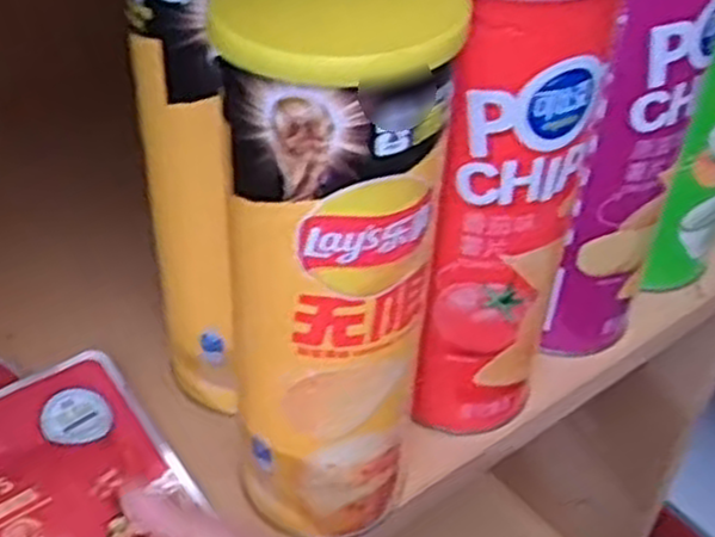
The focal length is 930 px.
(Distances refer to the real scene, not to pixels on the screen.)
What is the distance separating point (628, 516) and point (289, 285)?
45.8 cm

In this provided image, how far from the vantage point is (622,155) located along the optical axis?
14.67 inches

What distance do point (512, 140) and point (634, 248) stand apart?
129 millimetres

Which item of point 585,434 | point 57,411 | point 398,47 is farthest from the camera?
point 585,434

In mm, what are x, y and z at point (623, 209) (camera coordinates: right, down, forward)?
(107, -24, 391)

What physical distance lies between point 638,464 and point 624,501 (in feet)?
0.124

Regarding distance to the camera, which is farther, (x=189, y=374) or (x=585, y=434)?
(x=585, y=434)

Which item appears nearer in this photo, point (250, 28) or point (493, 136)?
point (250, 28)

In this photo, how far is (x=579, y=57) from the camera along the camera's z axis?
298 mm

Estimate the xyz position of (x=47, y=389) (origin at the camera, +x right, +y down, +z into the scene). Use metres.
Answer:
(-0.130, 0.051, 0.381)

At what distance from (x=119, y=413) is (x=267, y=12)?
0.200 m

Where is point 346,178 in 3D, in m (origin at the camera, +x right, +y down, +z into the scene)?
(-0.003, -0.024, 0.252)

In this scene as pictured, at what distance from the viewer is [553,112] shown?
30.6 centimetres

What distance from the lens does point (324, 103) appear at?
23.6cm

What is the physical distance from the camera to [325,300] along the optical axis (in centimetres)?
28.1

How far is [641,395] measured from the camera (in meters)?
0.599

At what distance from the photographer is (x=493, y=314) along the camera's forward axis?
0.362m

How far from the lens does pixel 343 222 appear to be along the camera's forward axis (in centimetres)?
26.3

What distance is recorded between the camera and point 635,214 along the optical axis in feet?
1.318

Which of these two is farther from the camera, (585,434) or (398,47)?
(585,434)

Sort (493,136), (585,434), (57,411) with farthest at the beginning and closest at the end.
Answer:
(585,434), (57,411), (493,136)

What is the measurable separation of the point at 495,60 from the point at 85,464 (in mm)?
217

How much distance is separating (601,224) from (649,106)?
55 millimetres
